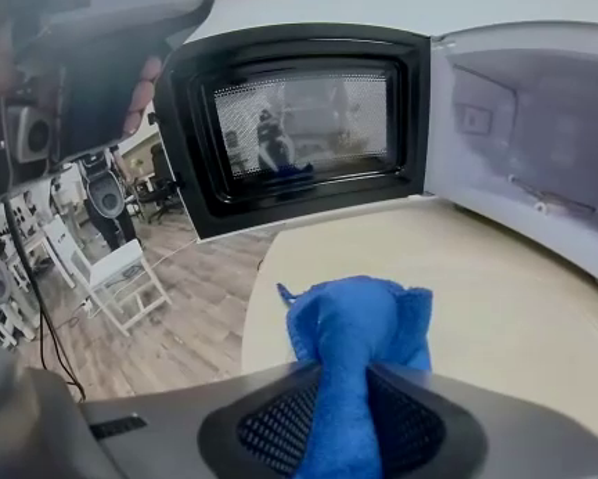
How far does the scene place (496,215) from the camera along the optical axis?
0.635 ft

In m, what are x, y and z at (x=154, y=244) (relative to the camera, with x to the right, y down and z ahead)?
(-1.920, 0.032, 2.609)

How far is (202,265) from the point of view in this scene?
1.90 meters

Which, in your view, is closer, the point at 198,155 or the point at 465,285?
the point at 465,285

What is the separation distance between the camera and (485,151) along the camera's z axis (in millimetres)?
284

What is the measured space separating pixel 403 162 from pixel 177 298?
5.913 ft

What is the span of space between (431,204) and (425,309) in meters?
0.25

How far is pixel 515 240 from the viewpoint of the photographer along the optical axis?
0.18 m

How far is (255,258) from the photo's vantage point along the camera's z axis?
5.879 ft

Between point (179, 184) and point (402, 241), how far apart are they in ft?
0.92

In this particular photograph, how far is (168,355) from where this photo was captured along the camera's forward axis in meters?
1.12

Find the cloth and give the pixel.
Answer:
(355, 321)

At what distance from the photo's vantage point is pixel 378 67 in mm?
217

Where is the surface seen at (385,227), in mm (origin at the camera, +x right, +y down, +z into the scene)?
(112, -17, 258)

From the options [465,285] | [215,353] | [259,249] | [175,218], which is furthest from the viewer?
[175,218]

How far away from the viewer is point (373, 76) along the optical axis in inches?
8.94

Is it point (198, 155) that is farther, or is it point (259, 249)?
point (259, 249)

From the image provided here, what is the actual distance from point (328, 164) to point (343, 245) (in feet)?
0.39
